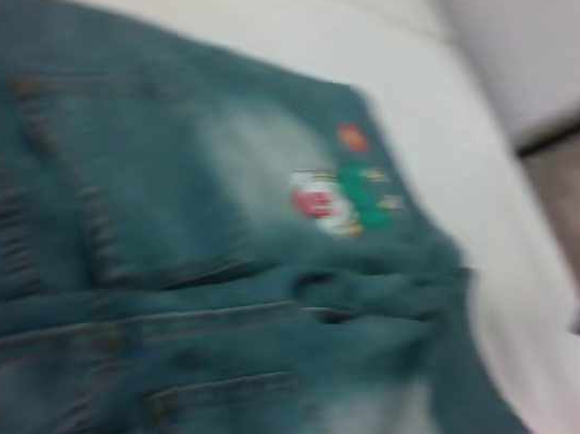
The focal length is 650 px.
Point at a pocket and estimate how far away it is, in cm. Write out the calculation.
Position in the image: (121, 140)
Endpoints: (99, 77), (174, 284)
Apparent size = √((174 - 99)² + (284 - 77)²) = 220 px
True size ≈ 11.7 cm
Depth = focal length · true size / apparent size = 650 · 11.7 / 220 = 34.6 cm
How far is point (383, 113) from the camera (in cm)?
66.8
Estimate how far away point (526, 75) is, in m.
0.926
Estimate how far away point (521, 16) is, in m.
0.915
